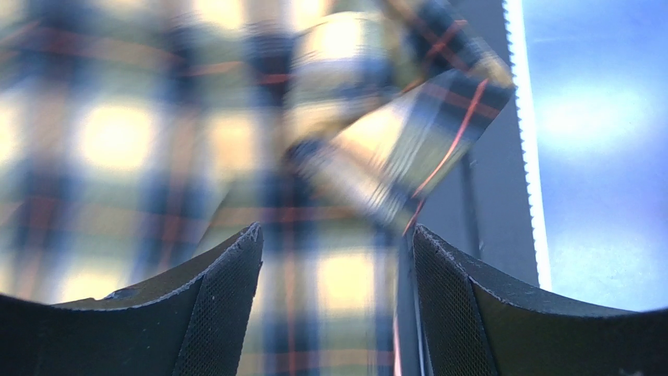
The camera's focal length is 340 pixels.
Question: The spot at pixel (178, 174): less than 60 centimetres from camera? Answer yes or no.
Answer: Yes

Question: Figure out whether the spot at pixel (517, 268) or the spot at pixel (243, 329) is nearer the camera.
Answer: The spot at pixel (243, 329)

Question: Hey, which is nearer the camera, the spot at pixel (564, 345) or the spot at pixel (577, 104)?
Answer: The spot at pixel (564, 345)

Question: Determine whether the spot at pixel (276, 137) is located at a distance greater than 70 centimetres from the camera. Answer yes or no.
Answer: No

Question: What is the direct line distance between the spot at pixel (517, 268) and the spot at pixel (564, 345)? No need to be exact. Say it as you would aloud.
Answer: Thirty-one centimetres

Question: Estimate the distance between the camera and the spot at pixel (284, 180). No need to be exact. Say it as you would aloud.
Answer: Thirty-one centimetres

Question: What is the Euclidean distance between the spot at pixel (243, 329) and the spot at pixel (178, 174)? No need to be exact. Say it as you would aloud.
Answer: Twenty-two centimetres

